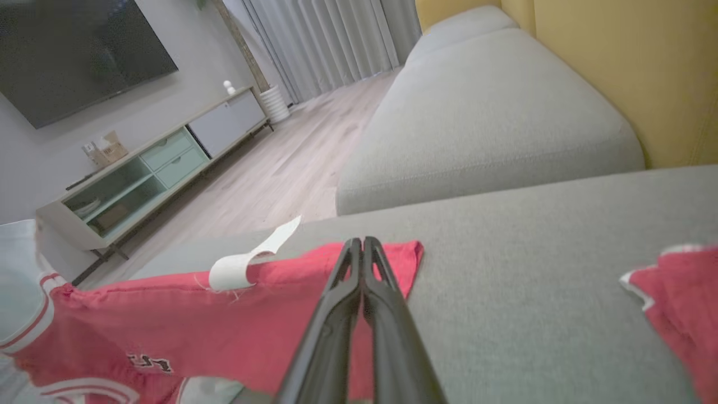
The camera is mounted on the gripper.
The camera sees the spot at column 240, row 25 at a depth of 3.2 m.
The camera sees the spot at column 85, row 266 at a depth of 1.8 m.
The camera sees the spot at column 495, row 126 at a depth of 0.5 m.
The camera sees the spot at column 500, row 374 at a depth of 0.2 m.
